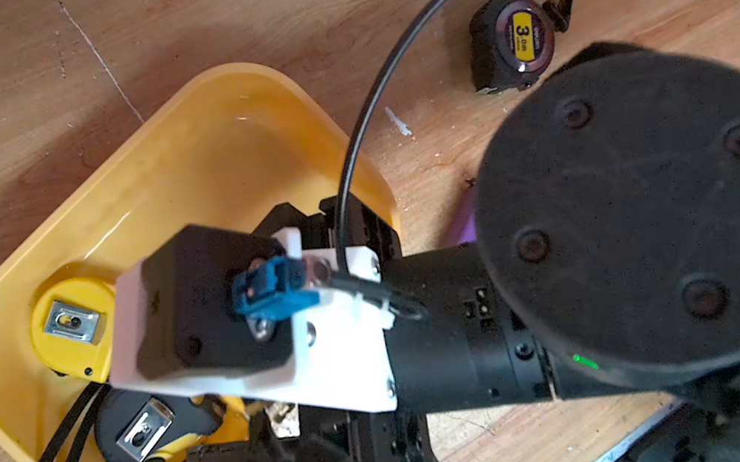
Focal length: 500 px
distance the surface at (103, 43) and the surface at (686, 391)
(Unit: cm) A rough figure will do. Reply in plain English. Going straight from the surface at (103, 43) to the surface at (686, 391) covers 36 cm.
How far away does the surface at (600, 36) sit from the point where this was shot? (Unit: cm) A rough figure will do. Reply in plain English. The camera sees the surface at (600, 36) at a depth of 45 cm.
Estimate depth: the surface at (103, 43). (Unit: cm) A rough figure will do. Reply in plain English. Looking through the camera, the surface at (103, 43) is about 32 cm away.
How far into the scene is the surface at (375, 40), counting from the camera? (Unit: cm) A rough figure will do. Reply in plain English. The surface at (375, 40) appears at a camera distance of 38 cm.
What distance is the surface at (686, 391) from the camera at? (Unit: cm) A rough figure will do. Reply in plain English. From the lens, the surface at (686, 391) is about 12 cm away.
